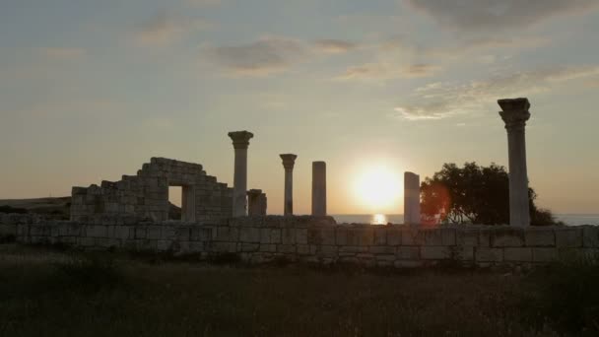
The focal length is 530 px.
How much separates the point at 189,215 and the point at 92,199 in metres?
4.89

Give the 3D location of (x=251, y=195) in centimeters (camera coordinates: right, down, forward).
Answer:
(-267, 151, 2983)

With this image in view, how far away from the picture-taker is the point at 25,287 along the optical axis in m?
8.60

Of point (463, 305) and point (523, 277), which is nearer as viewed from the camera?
point (463, 305)

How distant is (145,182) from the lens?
20.7 metres

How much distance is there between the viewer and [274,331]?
5965 millimetres

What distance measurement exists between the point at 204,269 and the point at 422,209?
84.8 feet

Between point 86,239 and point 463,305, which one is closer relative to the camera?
point 463,305

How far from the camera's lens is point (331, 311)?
7.01 m

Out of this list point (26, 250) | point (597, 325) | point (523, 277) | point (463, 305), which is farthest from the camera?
point (26, 250)

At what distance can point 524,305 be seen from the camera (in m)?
7.16

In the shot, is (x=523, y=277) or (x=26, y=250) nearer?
(x=523, y=277)

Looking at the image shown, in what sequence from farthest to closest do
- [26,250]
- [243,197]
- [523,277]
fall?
[243,197]
[26,250]
[523,277]

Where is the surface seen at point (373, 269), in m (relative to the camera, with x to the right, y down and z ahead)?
(1.66, 2.26, 11.94)

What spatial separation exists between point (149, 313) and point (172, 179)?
50.7ft

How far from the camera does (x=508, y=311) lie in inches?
273

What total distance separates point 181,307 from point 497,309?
13.9ft

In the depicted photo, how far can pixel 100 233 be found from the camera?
15.5 m

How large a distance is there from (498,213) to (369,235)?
71.5ft

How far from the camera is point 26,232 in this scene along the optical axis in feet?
55.9

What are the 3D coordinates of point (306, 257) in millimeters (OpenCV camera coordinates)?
(178, 2154, 12891)

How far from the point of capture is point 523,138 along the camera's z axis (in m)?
13.5

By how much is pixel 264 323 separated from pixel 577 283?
385cm
